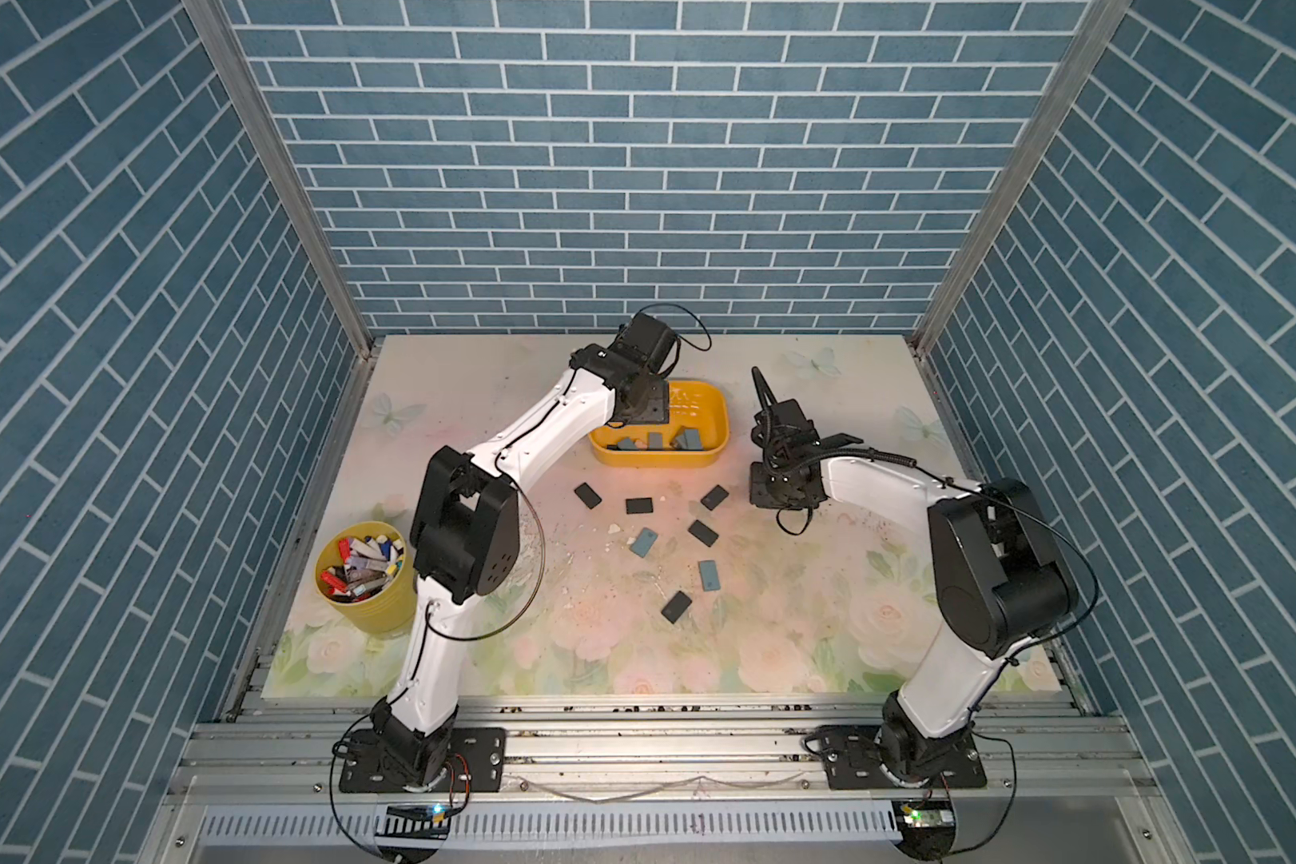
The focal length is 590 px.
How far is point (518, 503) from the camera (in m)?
0.536
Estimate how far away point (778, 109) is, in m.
0.896
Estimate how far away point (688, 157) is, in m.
0.954
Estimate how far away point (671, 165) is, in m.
0.968
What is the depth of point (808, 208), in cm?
103.0
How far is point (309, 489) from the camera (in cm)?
106.4
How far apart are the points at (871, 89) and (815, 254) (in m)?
0.297
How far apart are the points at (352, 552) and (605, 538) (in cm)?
37.3
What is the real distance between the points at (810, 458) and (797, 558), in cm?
30.7
